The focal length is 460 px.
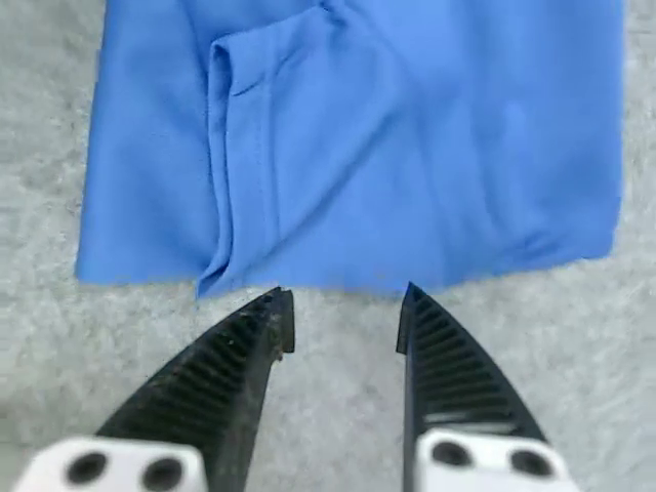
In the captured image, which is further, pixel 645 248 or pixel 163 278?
pixel 645 248

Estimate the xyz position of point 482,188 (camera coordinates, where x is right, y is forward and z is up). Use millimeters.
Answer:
(70, 202, 22)

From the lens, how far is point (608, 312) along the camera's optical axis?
247 mm

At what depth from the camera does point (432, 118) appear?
7.29 inches

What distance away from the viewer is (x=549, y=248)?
222 mm

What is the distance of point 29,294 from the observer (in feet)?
0.565

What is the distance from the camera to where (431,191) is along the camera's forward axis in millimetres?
196

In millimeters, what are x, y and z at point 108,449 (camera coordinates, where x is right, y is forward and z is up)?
(-34, 75, -34)

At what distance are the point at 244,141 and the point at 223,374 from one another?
3.79 inches

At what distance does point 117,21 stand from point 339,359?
0.159 meters

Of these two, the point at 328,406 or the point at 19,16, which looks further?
the point at 328,406

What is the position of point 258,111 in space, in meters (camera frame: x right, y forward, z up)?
(-0.023, 0.168, 0.046)

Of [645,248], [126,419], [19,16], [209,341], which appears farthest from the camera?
[645,248]

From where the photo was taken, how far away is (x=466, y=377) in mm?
96

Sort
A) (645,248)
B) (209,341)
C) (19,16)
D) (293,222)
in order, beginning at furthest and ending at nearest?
(645,248) > (293,222) > (19,16) > (209,341)

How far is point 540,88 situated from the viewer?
0.193m

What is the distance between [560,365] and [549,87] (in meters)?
0.147

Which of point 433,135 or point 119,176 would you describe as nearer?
point 119,176

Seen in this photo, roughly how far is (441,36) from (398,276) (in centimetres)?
9.8

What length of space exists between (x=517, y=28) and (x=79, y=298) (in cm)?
19.7

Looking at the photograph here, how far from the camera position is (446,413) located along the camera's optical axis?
87 millimetres

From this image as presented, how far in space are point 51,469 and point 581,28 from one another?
0.730 feet

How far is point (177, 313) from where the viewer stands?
18.8 cm
